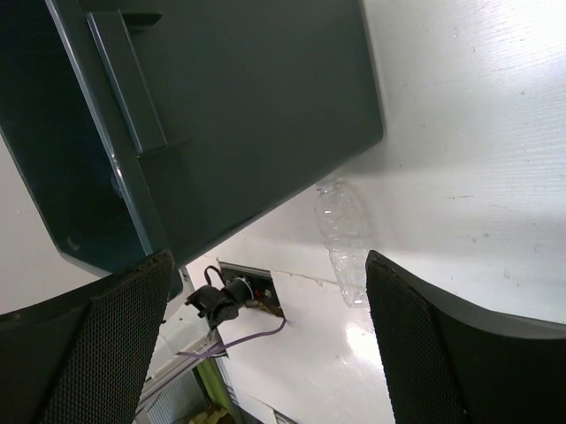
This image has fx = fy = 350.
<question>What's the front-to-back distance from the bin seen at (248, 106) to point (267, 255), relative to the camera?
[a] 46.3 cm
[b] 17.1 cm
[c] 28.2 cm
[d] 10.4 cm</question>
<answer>[a] 46.3 cm</answer>
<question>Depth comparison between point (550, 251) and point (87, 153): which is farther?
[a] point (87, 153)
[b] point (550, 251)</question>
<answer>[a] point (87, 153)</answer>
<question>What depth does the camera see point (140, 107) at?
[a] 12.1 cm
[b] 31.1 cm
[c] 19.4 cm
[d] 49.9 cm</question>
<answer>[c] 19.4 cm</answer>
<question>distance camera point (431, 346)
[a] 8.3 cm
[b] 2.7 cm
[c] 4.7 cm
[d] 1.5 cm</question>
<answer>[a] 8.3 cm</answer>
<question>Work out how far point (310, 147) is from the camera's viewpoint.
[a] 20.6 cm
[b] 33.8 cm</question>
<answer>[b] 33.8 cm</answer>
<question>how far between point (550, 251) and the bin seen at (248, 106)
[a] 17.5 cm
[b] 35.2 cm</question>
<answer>[b] 35.2 cm</answer>
